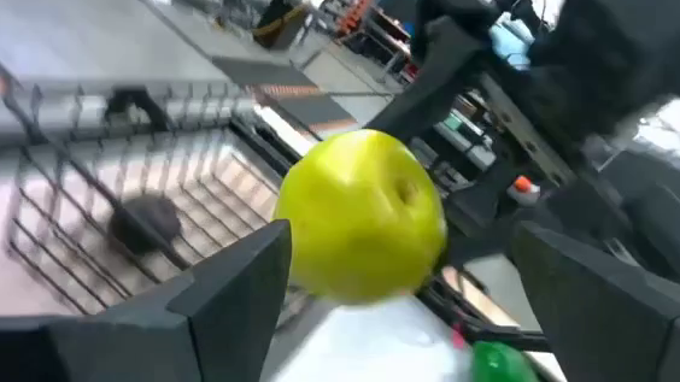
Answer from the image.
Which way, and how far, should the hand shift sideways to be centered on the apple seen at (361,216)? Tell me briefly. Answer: Close to 1.4 cm to the left.
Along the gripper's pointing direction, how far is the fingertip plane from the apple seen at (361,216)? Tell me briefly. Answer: Looks like 4.0 cm.
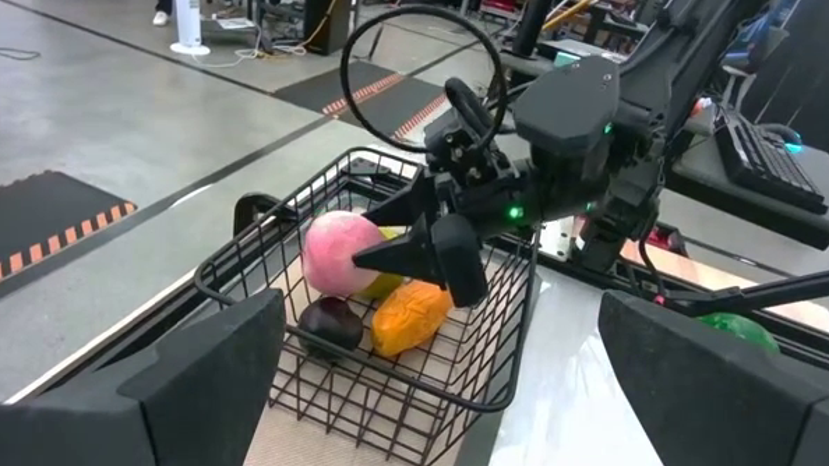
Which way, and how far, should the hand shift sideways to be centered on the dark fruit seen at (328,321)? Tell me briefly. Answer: Close to 7.6 cm to the left.
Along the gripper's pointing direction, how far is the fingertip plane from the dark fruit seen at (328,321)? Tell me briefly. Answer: Looks like 24.0 cm.
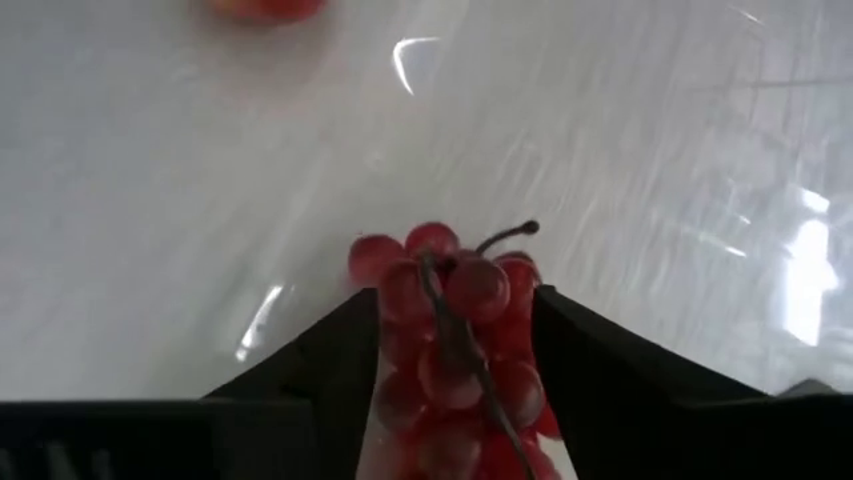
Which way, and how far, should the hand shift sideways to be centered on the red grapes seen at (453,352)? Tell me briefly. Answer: Close to 0.3 cm to the left.
